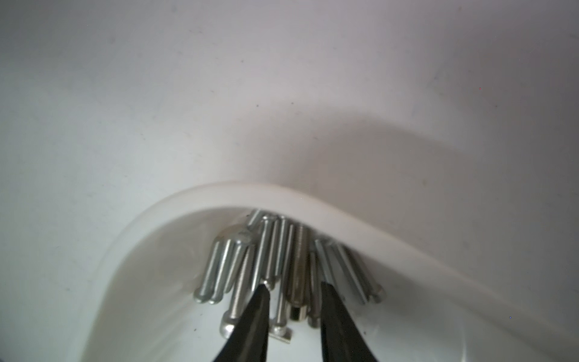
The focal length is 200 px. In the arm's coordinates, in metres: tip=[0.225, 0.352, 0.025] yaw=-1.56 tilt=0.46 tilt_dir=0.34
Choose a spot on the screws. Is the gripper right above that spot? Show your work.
Screws: pixel (272, 250)
Going straight down, the gripper lands at: (292, 286)
Offset right in the picture ≈ -0.011 m
Offset up in the picture ≈ 0.017 m
Picture right, in the arm's axes = (cos(yaw), sin(yaw)) = (cos(-1.56), sin(-1.56)) = (0.011, -1.000)
Picture up, in the arm's axes = (-sin(yaw), cos(yaw)) = (1.000, 0.011)
Move = offset right × picture right + offset up × picture up = -0.011 × (0.011, -1.000) + 0.017 × (1.000, 0.011) = (0.017, 0.011) m
New position = tip + move = (0.225, 0.352) + (0.017, 0.011) = (0.242, 0.363) m
Length of the move = √(0.017² + 0.011²) = 0.02025 m
Lined up (within 0.02 m)? 0.02025 ≥ 0.02, so no
